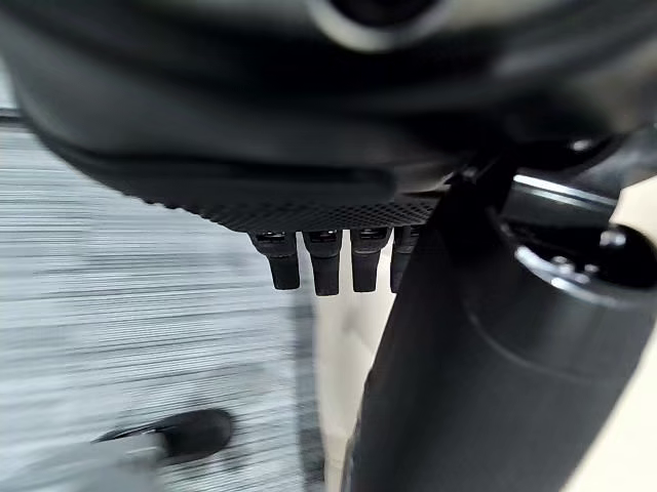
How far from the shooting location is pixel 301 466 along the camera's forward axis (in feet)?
1.806

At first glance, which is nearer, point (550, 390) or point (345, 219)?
point (550, 390)

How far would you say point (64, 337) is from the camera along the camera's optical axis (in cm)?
50.7

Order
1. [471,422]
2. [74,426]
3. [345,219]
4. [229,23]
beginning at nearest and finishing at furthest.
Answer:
1. [229,23]
2. [471,422]
3. [345,219]
4. [74,426]

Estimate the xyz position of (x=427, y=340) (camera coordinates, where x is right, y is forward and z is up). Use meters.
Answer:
(0.018, 0.066, -0.018)

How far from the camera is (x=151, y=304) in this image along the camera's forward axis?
0.551 m

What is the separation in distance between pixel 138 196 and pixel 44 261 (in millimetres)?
647

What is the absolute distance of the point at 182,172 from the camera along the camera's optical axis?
2.46 inches

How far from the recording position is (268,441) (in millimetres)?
545

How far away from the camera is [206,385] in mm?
541

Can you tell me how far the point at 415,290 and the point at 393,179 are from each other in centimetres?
2.5

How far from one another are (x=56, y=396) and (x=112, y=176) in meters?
0.629

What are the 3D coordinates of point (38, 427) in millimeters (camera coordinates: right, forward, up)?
(-466, 466, -260)

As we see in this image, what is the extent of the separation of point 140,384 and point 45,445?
14.6cm

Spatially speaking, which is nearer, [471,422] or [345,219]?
[471,422]

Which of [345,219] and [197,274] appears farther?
[197,274]

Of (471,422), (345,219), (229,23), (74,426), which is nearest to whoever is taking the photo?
(229,23)

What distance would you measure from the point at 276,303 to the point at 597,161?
23.21 inches

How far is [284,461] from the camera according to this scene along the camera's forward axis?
1.791ft

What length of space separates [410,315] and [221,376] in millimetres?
566

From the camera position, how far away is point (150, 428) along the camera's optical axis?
0.502 meters

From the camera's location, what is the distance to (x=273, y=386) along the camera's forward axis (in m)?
0.568

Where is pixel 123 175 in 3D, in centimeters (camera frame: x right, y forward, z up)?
(-4.4, 6.2, 1.6)
